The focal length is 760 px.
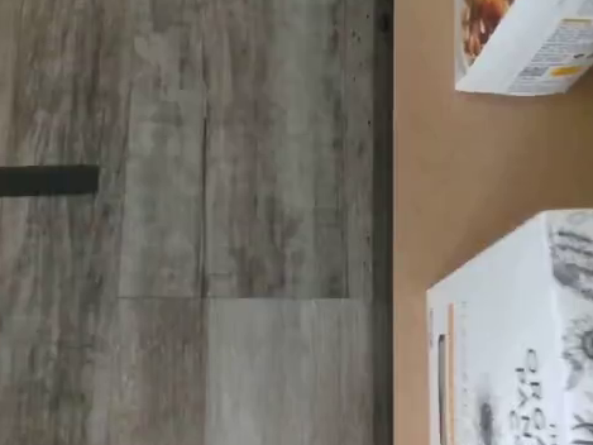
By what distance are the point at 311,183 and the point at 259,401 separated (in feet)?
0.431

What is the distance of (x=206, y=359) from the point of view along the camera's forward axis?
1.443ft

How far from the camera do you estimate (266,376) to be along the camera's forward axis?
43.9 centimetres

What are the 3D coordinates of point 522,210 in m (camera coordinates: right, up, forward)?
(0.115, 0.006, 0.386)

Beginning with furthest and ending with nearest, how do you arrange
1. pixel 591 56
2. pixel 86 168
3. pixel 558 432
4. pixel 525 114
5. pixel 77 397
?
pixel 86 168 → pixel 77 397 → pixel 525 114 → pixel 591 56 → pixel 558 432

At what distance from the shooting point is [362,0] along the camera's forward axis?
49.0cm

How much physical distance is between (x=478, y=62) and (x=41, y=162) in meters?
0.265

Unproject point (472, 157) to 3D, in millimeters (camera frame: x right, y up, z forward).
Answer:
(91, 34, 392)

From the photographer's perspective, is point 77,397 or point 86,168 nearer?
point 77,397

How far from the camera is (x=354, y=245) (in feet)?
1.497

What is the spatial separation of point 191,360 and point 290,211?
104 mm

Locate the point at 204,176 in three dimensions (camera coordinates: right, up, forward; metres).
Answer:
(-0.056, 0.028, 0.463)

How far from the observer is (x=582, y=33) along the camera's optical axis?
0.323 metres

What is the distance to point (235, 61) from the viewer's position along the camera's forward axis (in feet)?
1.572

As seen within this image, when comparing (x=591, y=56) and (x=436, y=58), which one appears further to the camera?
(x=436, y=58)

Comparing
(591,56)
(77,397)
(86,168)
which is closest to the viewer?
(591,56)

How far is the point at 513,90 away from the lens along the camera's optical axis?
38.8 cm

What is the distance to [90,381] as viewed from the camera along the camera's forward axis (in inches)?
17.16

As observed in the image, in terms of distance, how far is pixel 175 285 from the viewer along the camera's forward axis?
1.471 ft

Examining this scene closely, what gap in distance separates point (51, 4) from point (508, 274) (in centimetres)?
36.9

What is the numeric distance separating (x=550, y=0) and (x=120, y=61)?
27.7 cm

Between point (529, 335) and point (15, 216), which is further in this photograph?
point (15, 216)

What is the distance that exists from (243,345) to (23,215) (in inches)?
5.99
